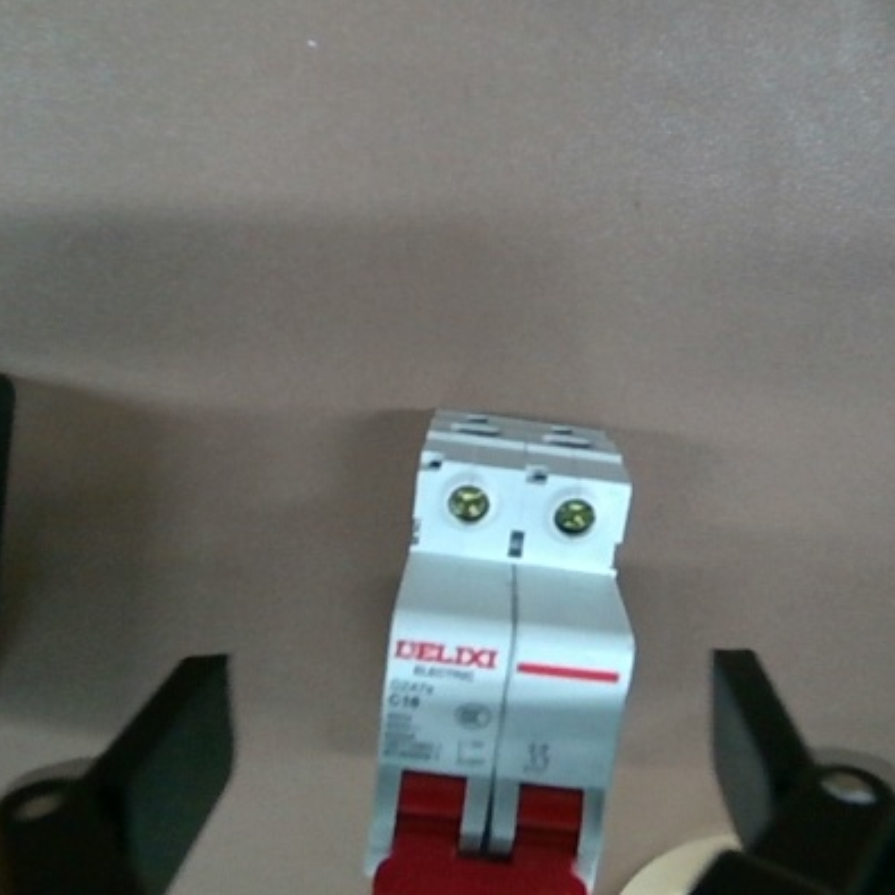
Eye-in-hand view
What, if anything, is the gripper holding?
The gripper isn't holding anything.

what's the in-plane offset to the white-grey circuit breaker seen at (513, 626) from the tool tip's line
Reply in plain English.
Needs 8 mm right and 23 mm up to point at the white-grey circuit breaker seen at (513, 626).

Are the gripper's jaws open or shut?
Open

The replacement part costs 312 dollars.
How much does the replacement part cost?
312 dollars

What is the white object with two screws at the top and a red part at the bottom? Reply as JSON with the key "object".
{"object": "circuit breaker"}

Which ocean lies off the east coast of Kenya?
The Indian Ocean

